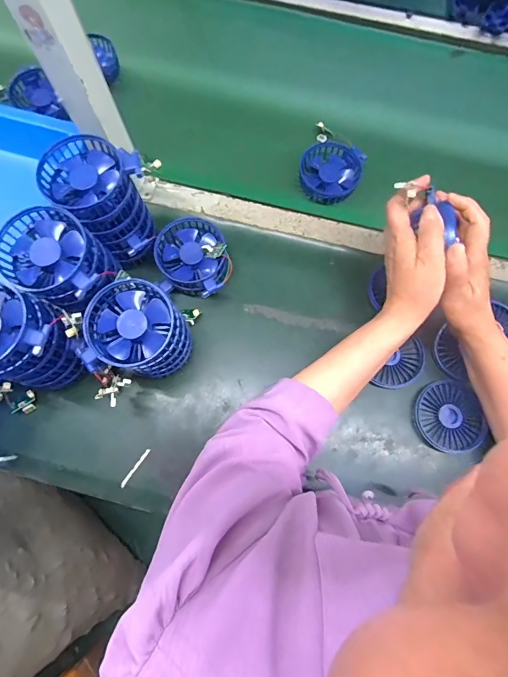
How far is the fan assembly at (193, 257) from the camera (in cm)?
48.7
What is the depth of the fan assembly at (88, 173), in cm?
40.0
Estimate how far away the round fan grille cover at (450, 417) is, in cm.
46.7
